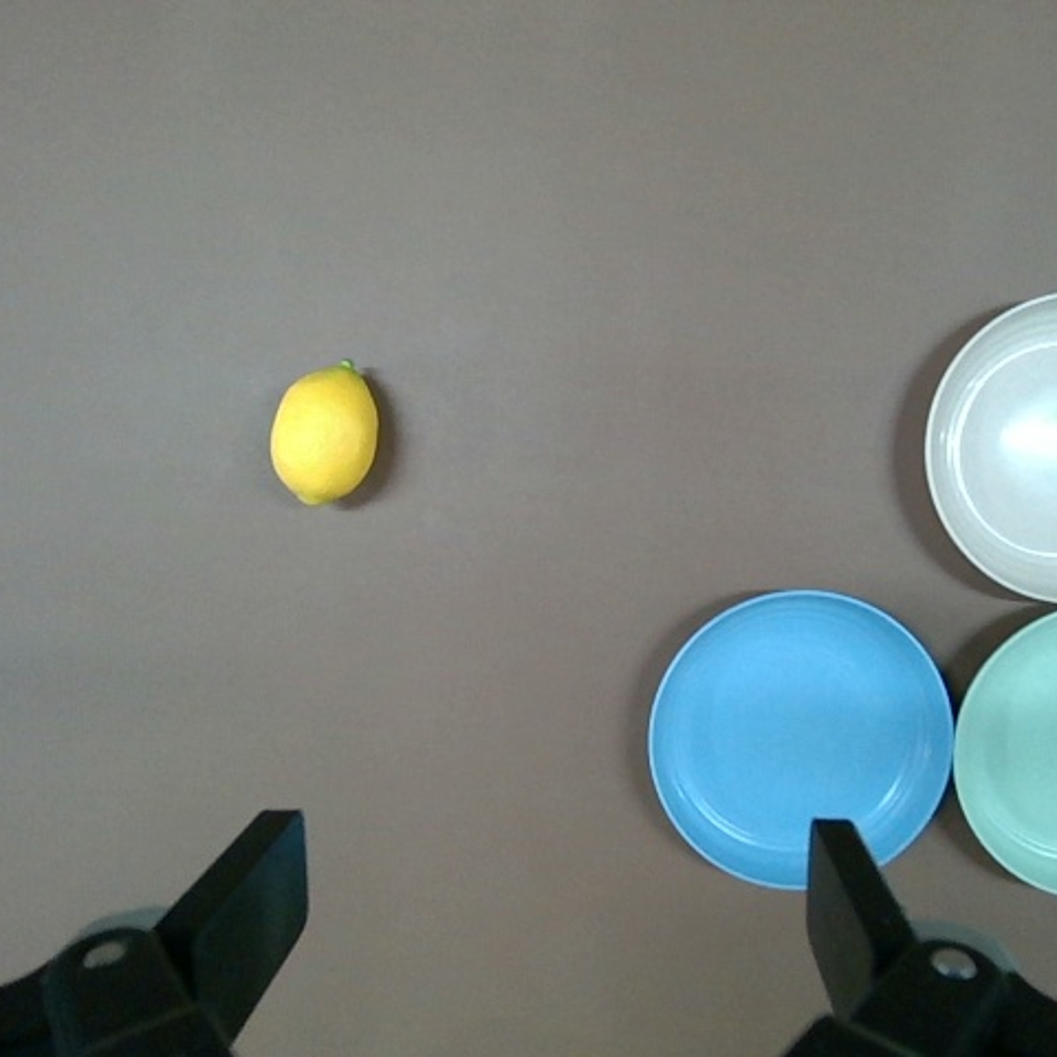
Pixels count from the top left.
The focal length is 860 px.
For the blue plate located at (804, 710) to reach the lemon located at (329, 419), which vertical direction in the image does it need to move?
=> up
Relative to the lemon located at (329, 419), tell me if the blue plate located at (804, 710) is right or left in the image.
=> right
Quick check: is the lemon located at (329, 419) more than 0.04 m wide? Yes or no?
=> yes
